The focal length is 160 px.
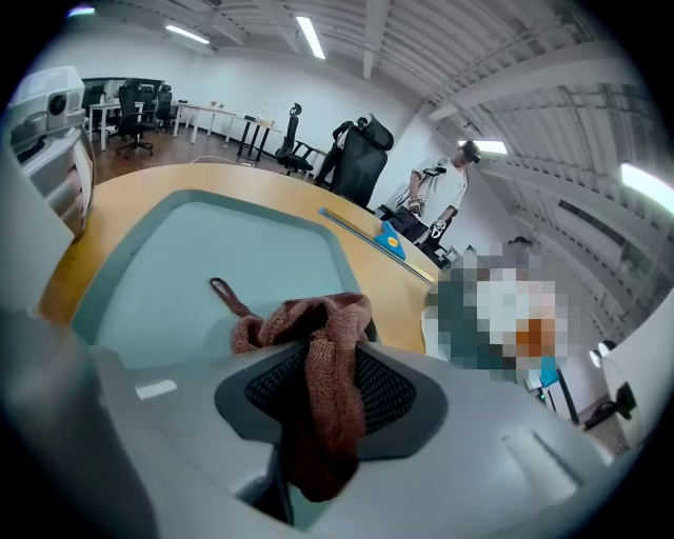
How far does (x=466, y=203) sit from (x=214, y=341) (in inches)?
180.74

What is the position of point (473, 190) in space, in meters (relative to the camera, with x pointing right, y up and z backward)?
(3.275, 1.721, -2.832)

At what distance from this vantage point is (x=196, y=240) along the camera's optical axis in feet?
0.43

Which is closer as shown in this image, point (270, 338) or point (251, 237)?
point (270, 338)

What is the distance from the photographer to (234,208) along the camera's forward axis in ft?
0.63

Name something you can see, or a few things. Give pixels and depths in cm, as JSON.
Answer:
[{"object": "cloth", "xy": [300, 315], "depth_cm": 11.0}, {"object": "tray", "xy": [212, 254], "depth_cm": 13.4}]

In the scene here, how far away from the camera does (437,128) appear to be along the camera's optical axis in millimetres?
2480

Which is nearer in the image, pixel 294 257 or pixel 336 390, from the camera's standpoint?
pixel 336 390

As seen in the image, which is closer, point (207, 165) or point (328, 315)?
point (328, 315)

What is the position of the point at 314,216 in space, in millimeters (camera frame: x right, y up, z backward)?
(-40, 93, -308)

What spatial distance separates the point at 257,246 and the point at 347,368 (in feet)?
0.50

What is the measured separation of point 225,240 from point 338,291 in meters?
0.14

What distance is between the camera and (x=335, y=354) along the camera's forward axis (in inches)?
3.50

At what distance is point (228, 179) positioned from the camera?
0.25 m

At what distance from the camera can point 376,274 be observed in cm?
26.2

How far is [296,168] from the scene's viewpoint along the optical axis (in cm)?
222.5

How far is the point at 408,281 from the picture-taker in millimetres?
305

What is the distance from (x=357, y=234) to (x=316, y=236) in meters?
0.12
